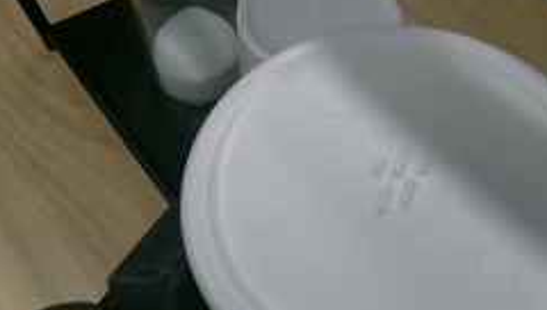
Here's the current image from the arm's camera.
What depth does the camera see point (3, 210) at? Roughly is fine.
I'd say 30 cm.
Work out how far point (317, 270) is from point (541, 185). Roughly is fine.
I'd say 3 cm.
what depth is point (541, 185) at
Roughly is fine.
About 6 cm.
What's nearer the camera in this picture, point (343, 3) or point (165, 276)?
Should be point (165, 276).
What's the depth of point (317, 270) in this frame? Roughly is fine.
The camera is 6 cm from point (317, 270).
